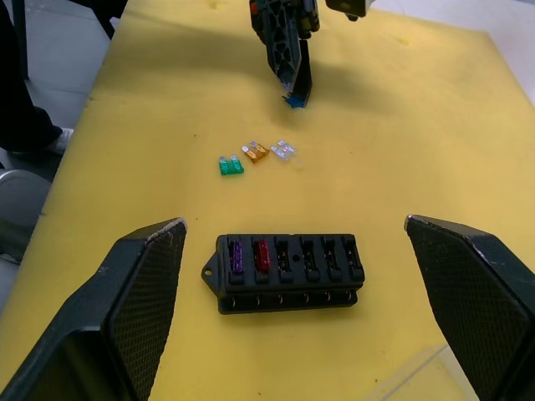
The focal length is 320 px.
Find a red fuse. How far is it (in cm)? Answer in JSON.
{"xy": [262, 252], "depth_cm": 19.4}
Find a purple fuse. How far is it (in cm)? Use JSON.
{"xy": [236, 252], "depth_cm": 19.2}
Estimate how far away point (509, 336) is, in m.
0.061
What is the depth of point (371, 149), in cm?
29.7
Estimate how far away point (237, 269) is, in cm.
18.6
